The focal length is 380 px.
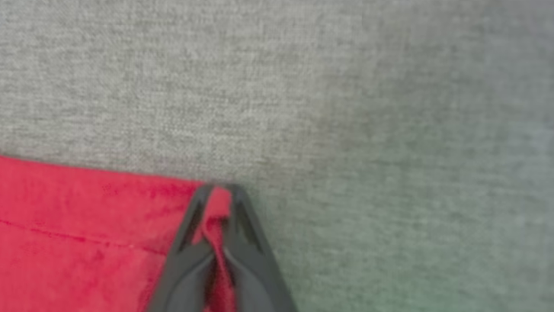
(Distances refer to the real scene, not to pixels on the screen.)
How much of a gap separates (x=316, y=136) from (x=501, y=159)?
41 millimetres

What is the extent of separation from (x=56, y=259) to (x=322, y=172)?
0.07 meters

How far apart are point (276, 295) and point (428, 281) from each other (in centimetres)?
4.4

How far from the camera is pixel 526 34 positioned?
0.09 meters

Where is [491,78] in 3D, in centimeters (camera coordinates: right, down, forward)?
(4.8, -1.7, 9.3)

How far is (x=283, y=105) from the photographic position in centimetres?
9.3

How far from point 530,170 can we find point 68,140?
0.373 feet

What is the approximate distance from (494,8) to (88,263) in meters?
0.12

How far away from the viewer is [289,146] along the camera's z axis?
93 millimetres

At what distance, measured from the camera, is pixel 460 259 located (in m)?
0.09

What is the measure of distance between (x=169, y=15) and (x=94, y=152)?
0.04 metres

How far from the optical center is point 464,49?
93mm

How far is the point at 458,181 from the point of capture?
92mm

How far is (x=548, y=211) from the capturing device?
3.60 inches

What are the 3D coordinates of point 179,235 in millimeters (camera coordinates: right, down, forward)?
(-21, 17, 77)

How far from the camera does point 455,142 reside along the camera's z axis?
9.2 cm

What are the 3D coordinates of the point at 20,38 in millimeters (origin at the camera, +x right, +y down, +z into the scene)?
(-73, -34, 97)

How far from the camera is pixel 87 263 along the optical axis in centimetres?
8.9
